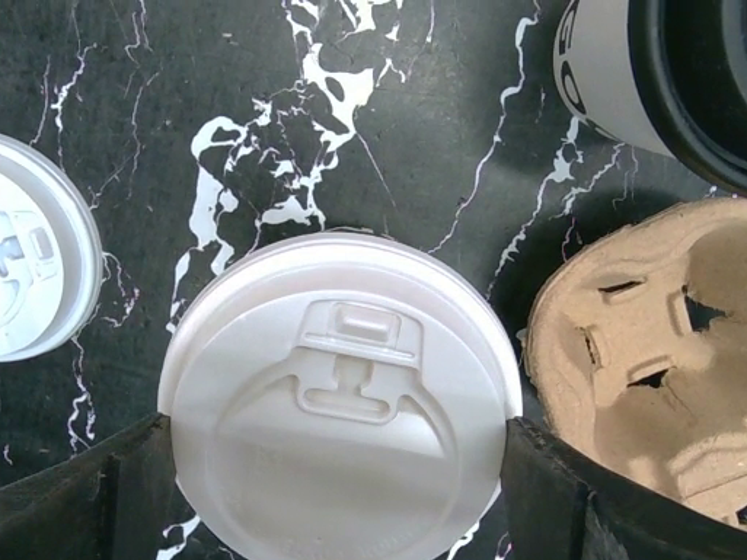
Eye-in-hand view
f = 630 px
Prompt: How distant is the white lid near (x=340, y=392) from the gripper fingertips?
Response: 1.0 cm

